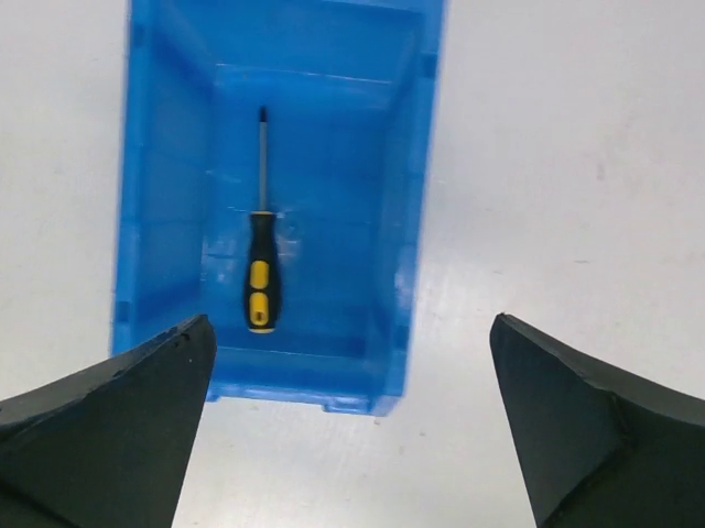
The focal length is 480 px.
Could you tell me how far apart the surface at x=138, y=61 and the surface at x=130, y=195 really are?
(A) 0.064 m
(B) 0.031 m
A
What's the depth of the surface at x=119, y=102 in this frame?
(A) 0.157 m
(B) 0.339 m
B
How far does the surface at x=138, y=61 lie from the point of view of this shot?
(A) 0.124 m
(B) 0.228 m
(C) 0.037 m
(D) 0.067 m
B
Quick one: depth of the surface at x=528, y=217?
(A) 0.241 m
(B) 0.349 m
B
